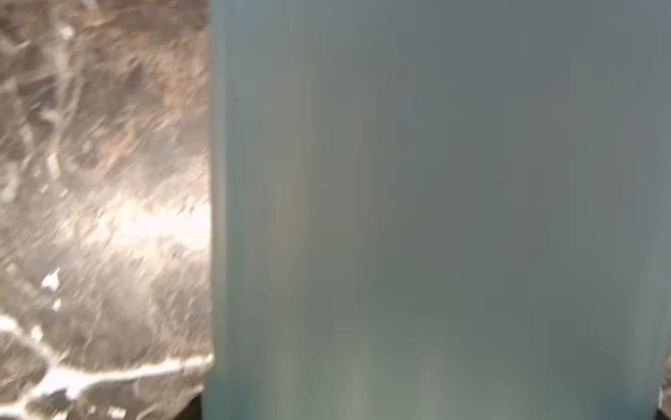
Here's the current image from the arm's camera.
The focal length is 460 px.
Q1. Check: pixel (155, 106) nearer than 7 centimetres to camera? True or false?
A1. false

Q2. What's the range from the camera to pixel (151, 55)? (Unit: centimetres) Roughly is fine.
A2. 16 centimetres

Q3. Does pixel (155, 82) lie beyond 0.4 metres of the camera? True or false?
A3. false

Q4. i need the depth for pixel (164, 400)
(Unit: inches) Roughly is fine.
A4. 9 inches

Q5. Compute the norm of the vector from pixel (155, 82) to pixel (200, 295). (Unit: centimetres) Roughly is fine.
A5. 8 centimetres

